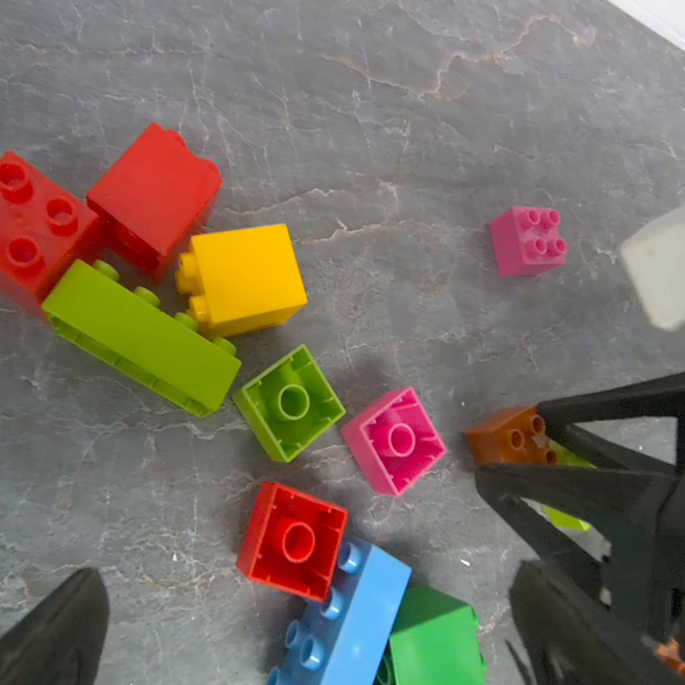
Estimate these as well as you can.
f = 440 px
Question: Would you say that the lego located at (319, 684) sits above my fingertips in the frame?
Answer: No

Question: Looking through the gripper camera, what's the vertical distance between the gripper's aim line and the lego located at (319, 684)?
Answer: 0.077m down

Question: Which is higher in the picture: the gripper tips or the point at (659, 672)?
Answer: The gripper tips

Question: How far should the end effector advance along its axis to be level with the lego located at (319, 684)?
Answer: About 0.023m

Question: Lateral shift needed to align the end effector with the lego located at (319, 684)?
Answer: 0.005m right

